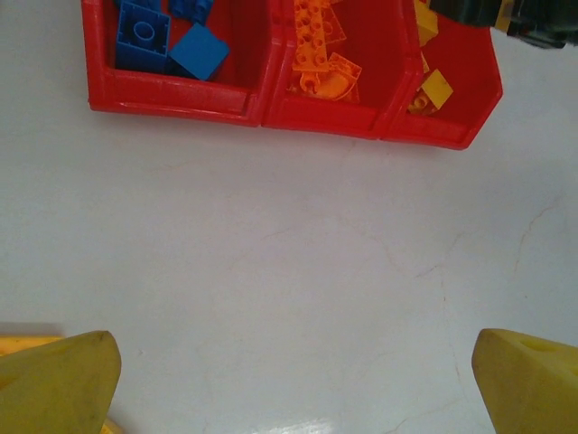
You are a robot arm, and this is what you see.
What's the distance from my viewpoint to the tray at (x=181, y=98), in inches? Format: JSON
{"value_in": 9.6}

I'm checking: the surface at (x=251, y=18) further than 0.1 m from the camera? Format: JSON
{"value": true}

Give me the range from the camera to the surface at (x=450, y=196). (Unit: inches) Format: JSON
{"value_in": 15.8}

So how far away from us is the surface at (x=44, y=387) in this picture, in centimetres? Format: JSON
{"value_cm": 6.8}

